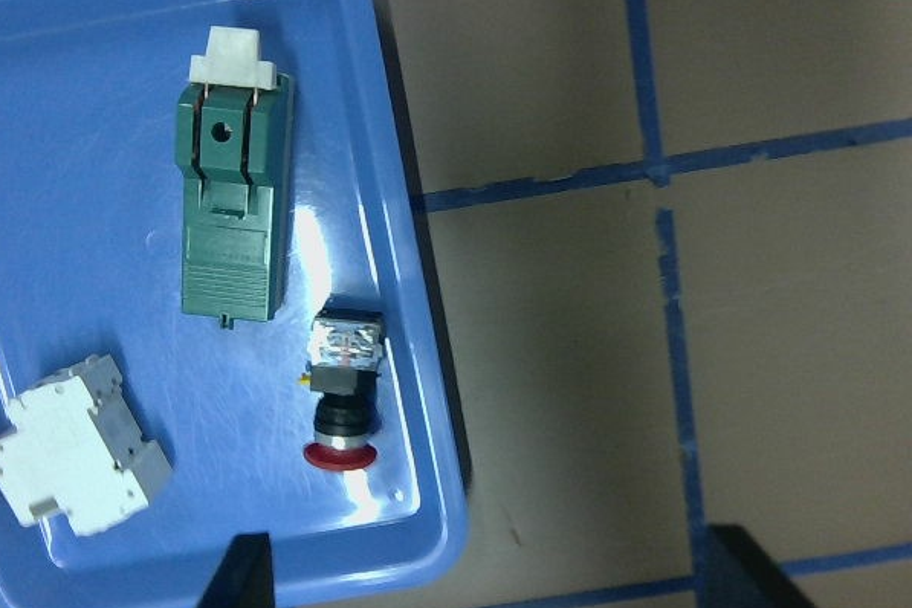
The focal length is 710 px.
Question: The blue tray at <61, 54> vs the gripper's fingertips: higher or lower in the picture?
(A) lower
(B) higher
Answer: (B)

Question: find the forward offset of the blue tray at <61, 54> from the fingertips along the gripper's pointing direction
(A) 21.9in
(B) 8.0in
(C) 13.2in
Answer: (B)

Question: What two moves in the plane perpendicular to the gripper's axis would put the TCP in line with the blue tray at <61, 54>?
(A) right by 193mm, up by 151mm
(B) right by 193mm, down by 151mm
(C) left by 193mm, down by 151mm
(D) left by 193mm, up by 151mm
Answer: (D)

